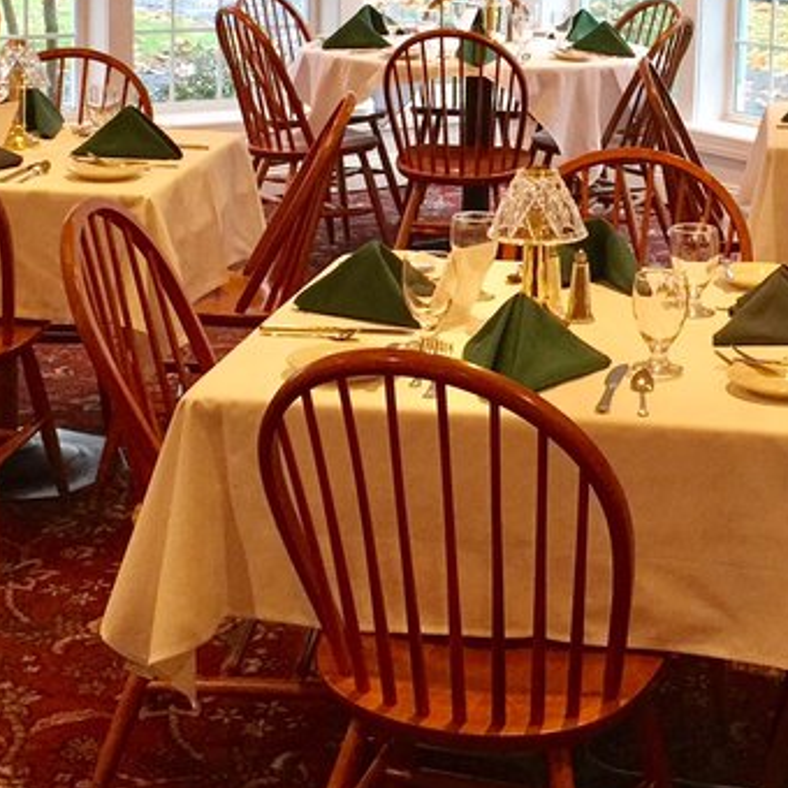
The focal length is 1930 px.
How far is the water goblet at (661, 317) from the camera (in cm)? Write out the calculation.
Edges: (656, 266), (656, 382)
Real size ~ 15.8 cm
Size in the image = 382 - 266 = 116 px
Depth = focal length * real size / size in the image = 1930 * 15.8 / 116 = 262.9 cm
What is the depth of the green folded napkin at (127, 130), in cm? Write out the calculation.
Edges: (76, 148), (182, 154)
Real size ~ 23.7 cm
Size in the image = sqrt((182 - 76)**2 + (154 - 148)**2) = 106 px
Depth = focal length * real size / size in the image = 1930 * 23.7 / 106 = 431.5 cm
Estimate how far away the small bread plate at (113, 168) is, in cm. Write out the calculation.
Edges: (68, 166), (145, 172)
Real size ~ 16.7 cm
Size in the image = sqrt((145 - 68)**2 + (172 - 166)**2) = 77 px
Depth = focal length * real size / size in the image = 1930 * 16.7 / 77 = 418.6 cm
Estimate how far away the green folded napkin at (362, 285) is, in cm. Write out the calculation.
Edges: (295, 296), (419, 324)
Real size ~ 19.5 cm
Size in the image = sqrt((419 - 295)**2 + (324 - 296)**2) = 127 px
Depth = focal length * real size / size in the image = 1930 * 19.5 / 127 = 296.3 cm
